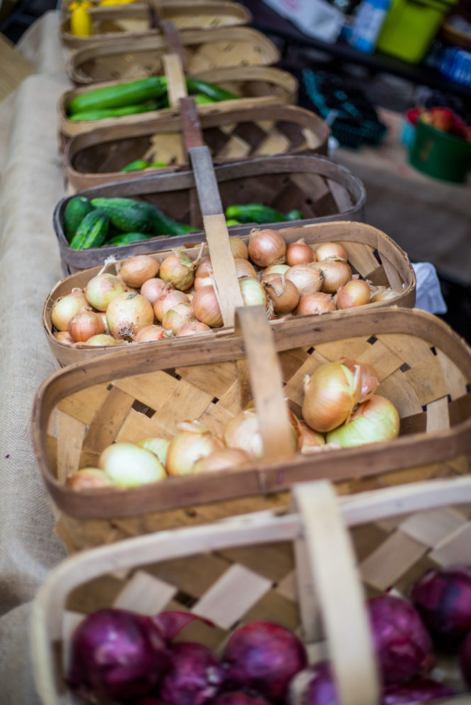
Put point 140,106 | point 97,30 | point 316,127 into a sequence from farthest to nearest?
point 97,30 > point 140,106 > point 316,127

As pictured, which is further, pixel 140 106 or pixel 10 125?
pixel 10 125

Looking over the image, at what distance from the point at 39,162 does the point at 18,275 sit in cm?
82

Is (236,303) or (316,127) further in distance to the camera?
(316,127)

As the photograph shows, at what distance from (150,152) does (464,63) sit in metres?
2.43

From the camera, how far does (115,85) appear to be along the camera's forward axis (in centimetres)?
204

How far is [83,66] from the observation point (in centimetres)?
230

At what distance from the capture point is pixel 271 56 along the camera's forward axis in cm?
232

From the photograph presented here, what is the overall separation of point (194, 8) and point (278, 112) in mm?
1358

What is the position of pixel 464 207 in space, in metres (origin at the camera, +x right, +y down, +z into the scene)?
(1.30, -0.83, 2.89)

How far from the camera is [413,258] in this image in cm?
287

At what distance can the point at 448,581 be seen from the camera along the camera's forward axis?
0.68 m

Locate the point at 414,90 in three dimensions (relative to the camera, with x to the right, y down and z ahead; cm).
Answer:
(159, -234, 454)

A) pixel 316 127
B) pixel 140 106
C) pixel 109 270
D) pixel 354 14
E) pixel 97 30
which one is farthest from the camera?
pixel 354 14

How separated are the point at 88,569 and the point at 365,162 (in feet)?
9.28

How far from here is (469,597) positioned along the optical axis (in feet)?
2.17

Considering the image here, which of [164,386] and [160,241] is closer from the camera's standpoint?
[164,386]

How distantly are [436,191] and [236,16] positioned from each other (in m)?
1.43

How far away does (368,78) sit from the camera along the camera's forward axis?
5290mm

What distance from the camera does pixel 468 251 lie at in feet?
9.88

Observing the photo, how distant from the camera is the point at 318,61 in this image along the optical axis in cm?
450

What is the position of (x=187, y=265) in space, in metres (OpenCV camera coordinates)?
(-0.11, -0.20, 1.20)

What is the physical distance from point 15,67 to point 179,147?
5.18ft
